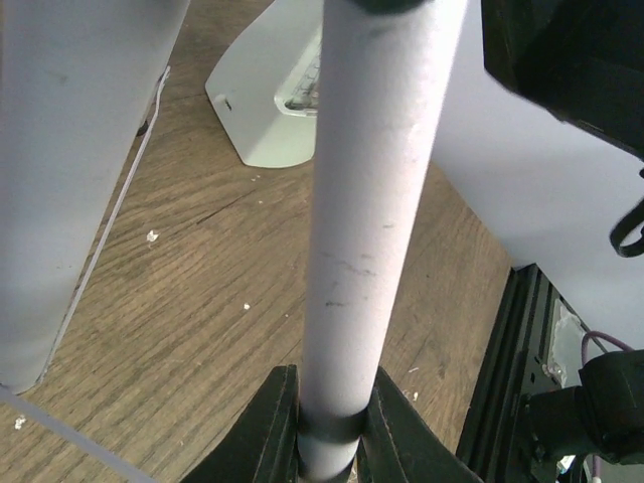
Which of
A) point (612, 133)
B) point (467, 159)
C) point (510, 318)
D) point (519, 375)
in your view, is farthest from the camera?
point (467, 159)

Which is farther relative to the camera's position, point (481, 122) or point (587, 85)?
point (481, 122)

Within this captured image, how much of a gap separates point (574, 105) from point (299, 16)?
243 millimetres

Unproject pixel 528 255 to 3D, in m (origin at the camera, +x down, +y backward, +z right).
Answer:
(0.017, -0.668, 0.345)

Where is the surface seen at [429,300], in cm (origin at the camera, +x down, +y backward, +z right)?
(6.2, -44.3, 11.6)

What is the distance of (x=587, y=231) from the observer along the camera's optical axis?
0.61 meters

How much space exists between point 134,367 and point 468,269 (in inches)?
16.88

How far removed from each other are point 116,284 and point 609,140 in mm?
265

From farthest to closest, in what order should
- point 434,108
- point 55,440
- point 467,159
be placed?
point 467,159 > point 55,440 > point 434,108

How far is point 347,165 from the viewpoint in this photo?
0.04 m

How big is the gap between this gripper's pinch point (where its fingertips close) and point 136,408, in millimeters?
180

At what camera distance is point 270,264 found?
0.33 m

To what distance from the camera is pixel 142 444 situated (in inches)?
8.57

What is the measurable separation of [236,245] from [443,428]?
0.824 feet

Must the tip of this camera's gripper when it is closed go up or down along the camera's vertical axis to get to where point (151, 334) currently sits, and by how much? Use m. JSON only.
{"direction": "down", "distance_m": 0.022}

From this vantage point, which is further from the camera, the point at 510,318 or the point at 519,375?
the point at 510,318

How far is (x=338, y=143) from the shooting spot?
0.04 metres

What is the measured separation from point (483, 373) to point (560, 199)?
13.03 inches

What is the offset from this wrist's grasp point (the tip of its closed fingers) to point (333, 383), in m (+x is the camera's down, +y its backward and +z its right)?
(-0.012, 0.030, 0.001)

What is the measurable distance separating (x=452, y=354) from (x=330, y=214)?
1.363ft

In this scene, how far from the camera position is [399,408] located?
0.225 ft

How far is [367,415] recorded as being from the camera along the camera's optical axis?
0.07 meters

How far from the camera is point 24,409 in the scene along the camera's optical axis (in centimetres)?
18.9

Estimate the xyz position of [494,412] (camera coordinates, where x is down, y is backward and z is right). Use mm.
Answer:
(176, -412, 178)

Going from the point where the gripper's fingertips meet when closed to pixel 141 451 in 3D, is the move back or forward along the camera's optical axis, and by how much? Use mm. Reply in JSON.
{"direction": "forward", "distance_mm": 121}

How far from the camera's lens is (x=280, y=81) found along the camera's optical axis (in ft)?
1.07
